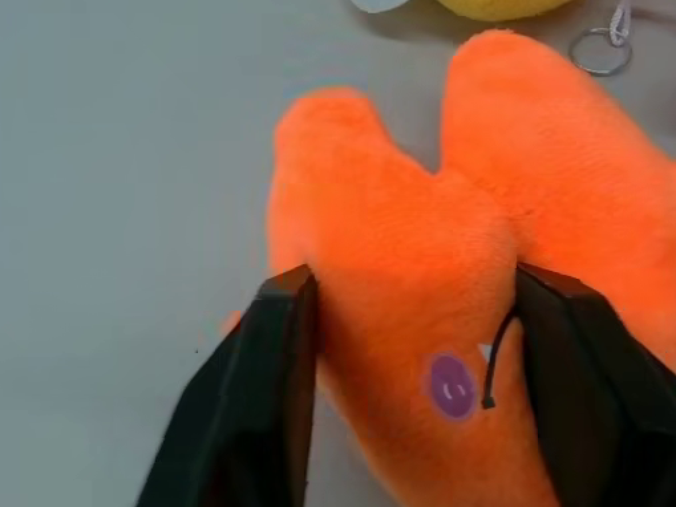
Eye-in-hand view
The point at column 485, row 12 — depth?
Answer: 0.147 meters
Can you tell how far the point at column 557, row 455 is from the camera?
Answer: 0.077 meters
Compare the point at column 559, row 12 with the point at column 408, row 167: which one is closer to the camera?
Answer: the point at column 408, row 167
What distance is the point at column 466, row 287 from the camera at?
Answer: 0.087 meters
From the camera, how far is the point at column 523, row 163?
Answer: 0.103 meters
